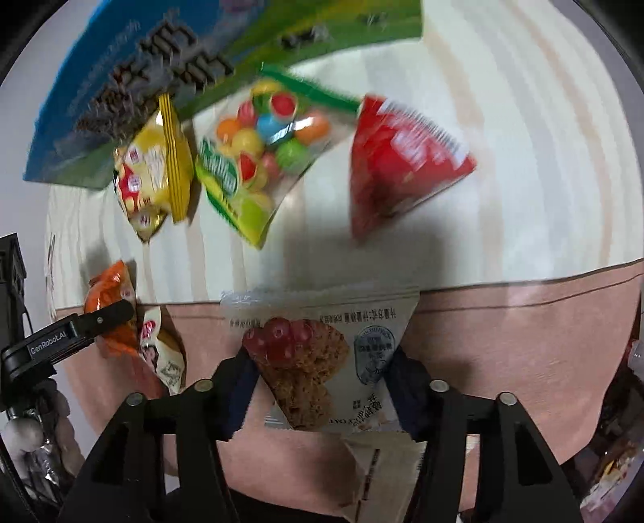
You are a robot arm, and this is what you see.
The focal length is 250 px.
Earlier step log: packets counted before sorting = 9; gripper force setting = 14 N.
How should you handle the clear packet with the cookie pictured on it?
Grip gently, avoid crushing it

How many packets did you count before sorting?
I counted 9 packets before sorting.

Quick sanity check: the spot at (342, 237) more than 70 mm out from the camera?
yes

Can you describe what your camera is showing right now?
Several colorful snack and candy packets and a blue and green package lie on a striped and pink surface, with black gripper fingers around a packet showing a cookie.

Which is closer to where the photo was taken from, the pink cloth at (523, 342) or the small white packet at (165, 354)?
the pink cloth

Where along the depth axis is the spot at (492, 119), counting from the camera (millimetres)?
80 mm

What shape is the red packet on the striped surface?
Roughly triangular

